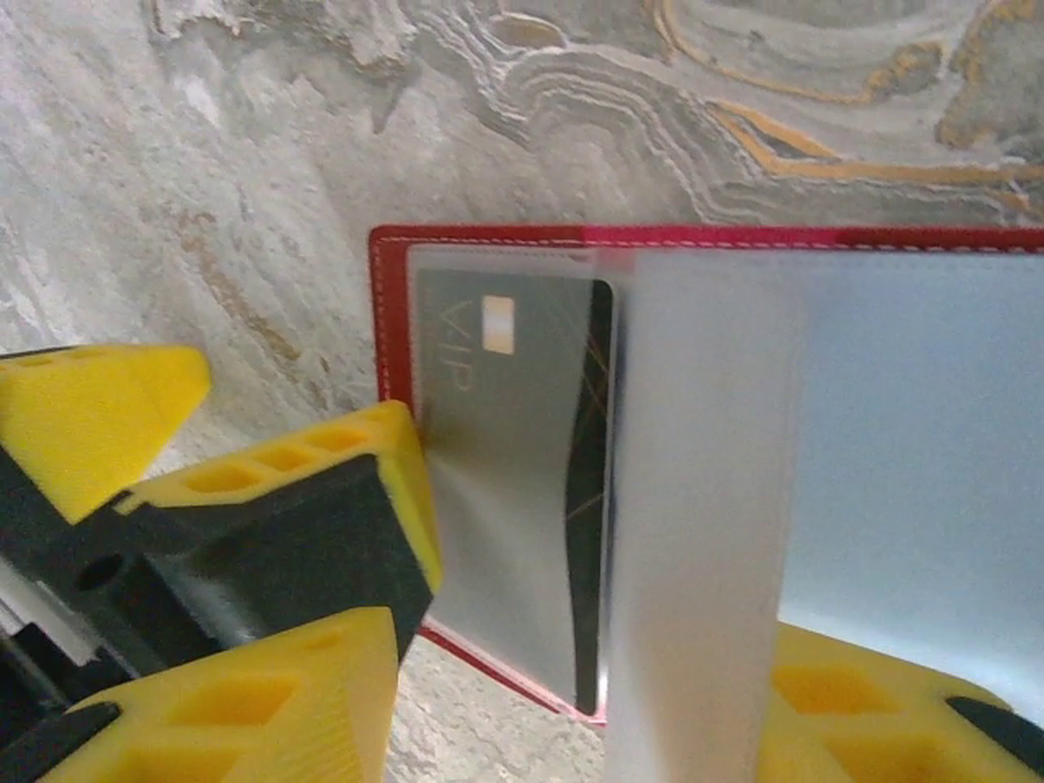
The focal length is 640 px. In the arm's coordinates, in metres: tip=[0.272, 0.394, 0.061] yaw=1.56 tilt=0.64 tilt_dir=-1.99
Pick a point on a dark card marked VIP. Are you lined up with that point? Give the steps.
Dark card marked VIP: at (522, 472)
Spot straight below the gripper: (610, 565)
Gap right in the image: about -0.021 m
Gap up in the image: about 0.013 m
Image right, in the arm's axes = (cos(yaw), sin(yaw)) = (cos(1.56), sin(1.56)) = (0.011, 1.000)
Image up, in the arm's axes = (-sin(yaw), cos(yaw)) = (-1.000, 0.011)
Move = gap right * image right + gap up * image up = -0.021 * (0.011, 1.000) + 0.013 * (-1.000, 0.011) = (-0.013, -0.021) m
Target = tip + move = (0.272, 0.394) + (-0.013, -0.021) = (0.259, 0.373) m
Distance to move = sqrt((-0.013)^2 + (-0.021)^2) = 0.025 m
Lined up (within 0.02 m)? 0.025 >= 0.02, so no
